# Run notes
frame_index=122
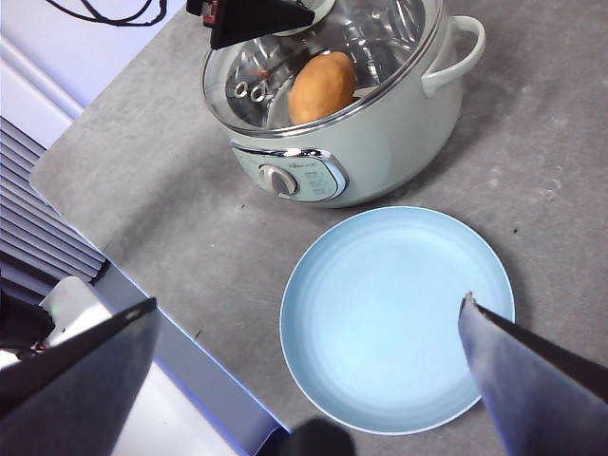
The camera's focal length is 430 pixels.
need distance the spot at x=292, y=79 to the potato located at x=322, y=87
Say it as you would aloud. Ten centimetres.
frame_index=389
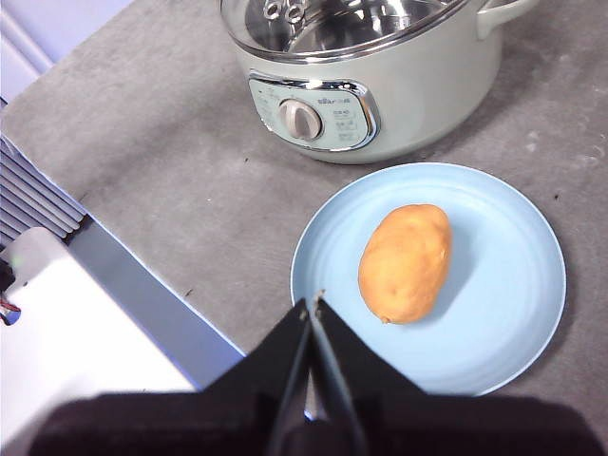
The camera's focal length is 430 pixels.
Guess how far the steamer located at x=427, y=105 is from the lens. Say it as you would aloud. Thirty-five centimetres.
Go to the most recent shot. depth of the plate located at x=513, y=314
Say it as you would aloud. Thirty-one centimetres.
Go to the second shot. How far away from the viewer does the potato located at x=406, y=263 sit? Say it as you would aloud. Twenty-nine centimetres.
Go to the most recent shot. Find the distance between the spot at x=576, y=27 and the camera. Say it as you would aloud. Forty-four centimetres.
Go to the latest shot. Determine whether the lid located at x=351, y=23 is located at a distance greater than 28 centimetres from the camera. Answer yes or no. Yes.
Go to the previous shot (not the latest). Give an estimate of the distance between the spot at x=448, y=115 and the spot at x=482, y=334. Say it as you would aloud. Thirty-three centimetres.
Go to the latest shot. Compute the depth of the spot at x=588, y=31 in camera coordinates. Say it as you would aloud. Forty-three centimetres.
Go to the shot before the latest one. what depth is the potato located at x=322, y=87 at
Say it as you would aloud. Forty-two centimetres.
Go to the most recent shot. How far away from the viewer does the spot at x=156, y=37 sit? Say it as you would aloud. Sixty-eight centimetres.
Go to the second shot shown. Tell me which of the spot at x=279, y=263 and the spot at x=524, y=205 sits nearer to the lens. The spot at x=524, y=205.
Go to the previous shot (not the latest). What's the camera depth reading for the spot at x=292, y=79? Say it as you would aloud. Fifty-one centimetres.
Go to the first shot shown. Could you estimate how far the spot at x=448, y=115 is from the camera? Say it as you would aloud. Forty-one centimetres.
